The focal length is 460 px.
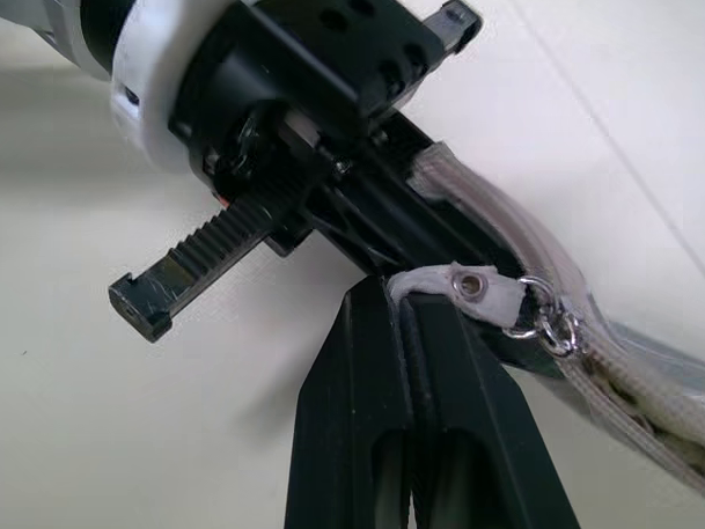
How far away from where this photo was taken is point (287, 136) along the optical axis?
94mm

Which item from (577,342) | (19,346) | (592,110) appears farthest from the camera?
(592,110)

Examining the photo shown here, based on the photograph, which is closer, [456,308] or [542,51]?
[456,308]

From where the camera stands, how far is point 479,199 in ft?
0.329

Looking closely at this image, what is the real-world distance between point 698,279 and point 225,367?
0.240 m

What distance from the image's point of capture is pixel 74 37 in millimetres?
103

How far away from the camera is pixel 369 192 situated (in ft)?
0.328

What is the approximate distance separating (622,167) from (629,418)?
0.227 m

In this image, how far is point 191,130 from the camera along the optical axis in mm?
99

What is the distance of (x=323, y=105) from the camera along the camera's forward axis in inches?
3.40

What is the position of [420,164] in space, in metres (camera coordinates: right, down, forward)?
(0.015, -0.022, 0.103)

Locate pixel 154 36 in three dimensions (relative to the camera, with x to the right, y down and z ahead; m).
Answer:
(-0.037, -0.043, 0.085)

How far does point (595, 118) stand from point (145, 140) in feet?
0.872

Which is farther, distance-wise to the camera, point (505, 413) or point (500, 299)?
point (500, 299)

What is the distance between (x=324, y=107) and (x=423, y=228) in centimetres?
3.2

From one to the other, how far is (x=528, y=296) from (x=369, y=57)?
0.182 ft

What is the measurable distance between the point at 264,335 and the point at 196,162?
0.075 metres

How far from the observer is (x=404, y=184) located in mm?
101

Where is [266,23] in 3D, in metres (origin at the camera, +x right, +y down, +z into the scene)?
(-0.016, -0.045, 0.084)

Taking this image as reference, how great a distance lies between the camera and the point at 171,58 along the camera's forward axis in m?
0.088

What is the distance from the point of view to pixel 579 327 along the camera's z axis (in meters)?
0.084

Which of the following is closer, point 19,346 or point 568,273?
point 568,273

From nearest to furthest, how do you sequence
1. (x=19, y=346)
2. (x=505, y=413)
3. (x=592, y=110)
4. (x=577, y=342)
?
(x=505, y=413)
(x=577, y=342)
(x=19, y=346)
(x=592, y=110)
